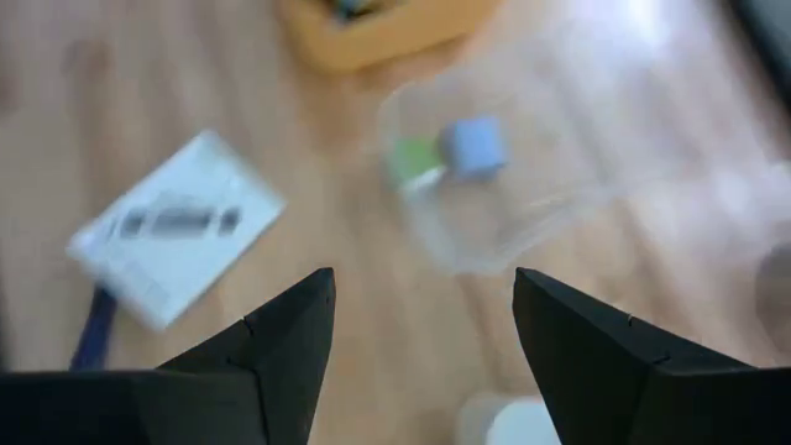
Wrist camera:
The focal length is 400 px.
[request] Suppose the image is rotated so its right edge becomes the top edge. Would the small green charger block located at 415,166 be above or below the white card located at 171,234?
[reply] above
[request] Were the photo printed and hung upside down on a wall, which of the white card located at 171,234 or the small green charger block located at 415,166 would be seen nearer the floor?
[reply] the small green charger block
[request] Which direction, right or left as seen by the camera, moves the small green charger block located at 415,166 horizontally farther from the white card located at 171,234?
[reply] right
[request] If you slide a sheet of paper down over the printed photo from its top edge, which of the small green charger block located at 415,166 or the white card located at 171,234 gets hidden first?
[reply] the small green charger block
